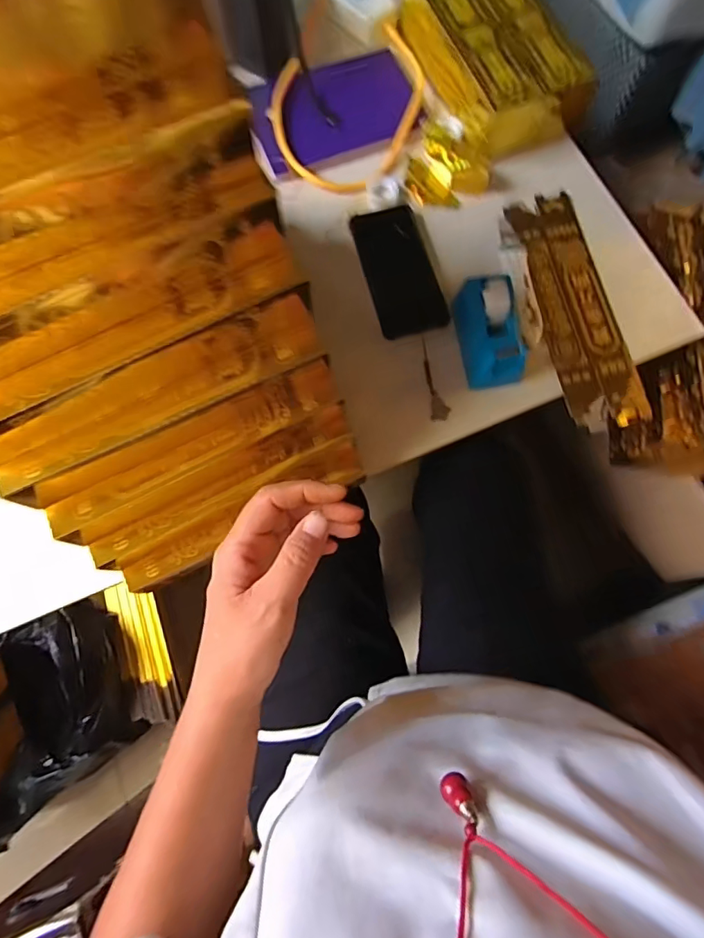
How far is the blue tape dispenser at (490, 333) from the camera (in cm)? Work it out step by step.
Opposite edges: (476, 277), (501, 386)
Real size ≈ 11.7 cm
Apparent size = √((501 - 476)² + (386 - 277)²) = 112 px
Focal length ≈ 480 px
Depth = focal length · real size / apparent size = 480 · 11.7 / 112 = 50.1 cm
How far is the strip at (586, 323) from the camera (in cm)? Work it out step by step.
Opposite edges: (537, 195), (623, 427)
Real size ≈ 27.8 cm
Apparent size = √((623 - 537)² + (427 - 195)²) = 247 px
Depth = focal length · real size / apparent size = 480 · 27.8 / 247 = 54.0 cm
